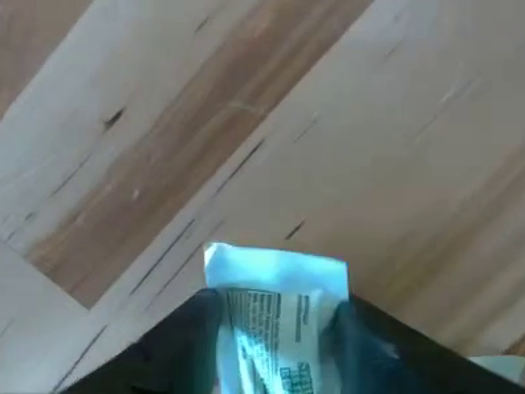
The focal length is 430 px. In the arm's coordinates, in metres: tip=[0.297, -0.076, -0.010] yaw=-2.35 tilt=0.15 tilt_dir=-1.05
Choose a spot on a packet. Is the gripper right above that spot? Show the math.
Packet: pixel (269, 327)
Spot straight below the gripper: (280, 314)
Error right in the picture ≈ -0.004 m
Error up in the picture ≈ 0.001 m
Picture right, in the arm's axes = (cos(yaw), sin(yaw)) = (cos(-2.35), sin(-2.35)) = (-0.703, -0.711)
Picture up, in the arm's axes = (-sin(yaw), cos(yaw)) = (0.711, -0.703)
Move = error right × picture right + error up × picture up = -0.004 × (-0.703, -0.711) + 0.001 × (0.711, -0.703) = (0.004, 0.002) m
Target = tip + move = (0.297, -0.076) + (0.004, 0.002) = (0.301, -0.074) m
Length of the move = √(0.004² + 0.002²) = 0.004 m
Lined up (within 0.02 m)? 0.004 < 0.02, so yes
